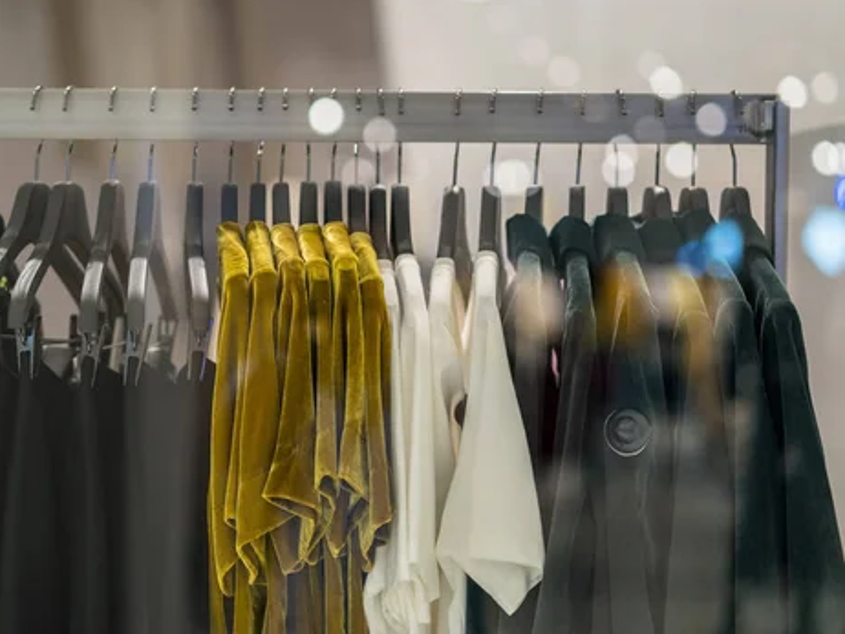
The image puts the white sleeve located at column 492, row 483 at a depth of 1.65 metres.
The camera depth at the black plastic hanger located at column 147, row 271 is 1.78 metres.
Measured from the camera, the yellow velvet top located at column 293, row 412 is 1.66 metres away.
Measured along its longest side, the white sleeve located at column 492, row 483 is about 0.31 metres.
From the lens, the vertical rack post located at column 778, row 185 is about 1.88 metres away.
